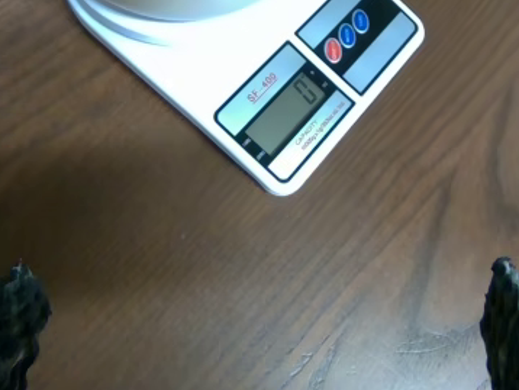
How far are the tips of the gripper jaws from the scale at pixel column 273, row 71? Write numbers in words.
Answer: Nineteen centimetres.
